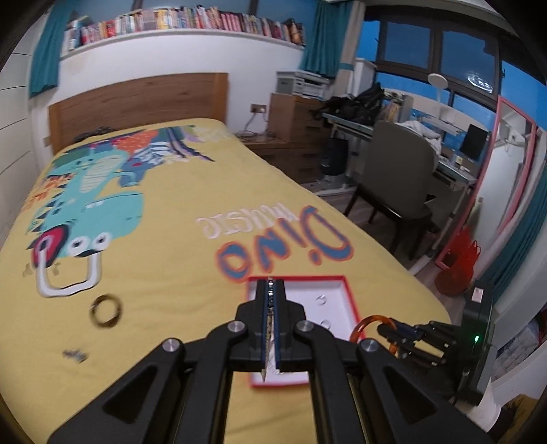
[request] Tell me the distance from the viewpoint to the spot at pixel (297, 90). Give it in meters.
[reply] About 1.509m
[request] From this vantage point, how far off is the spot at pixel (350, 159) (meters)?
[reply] About 1.841m
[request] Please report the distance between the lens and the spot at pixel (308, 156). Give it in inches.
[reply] About 73.4in
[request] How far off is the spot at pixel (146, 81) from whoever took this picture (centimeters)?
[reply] About 107.8cm
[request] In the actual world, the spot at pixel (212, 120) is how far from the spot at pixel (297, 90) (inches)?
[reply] About 30.8in
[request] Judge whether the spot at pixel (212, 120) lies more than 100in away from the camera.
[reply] No
